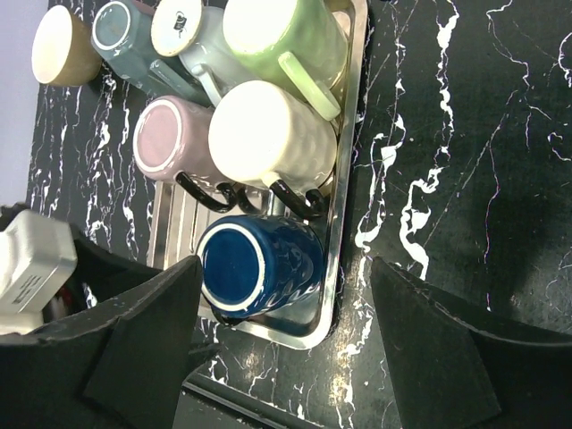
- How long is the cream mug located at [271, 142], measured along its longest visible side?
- 11.5 centimeters
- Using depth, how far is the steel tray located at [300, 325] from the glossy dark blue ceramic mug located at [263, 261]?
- 10.7 centimeters
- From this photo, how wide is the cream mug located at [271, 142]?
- 7.8 centimeters
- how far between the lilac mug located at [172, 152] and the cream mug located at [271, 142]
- 10.8 centimeters
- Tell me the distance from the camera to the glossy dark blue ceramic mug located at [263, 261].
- 26.4 centimeters
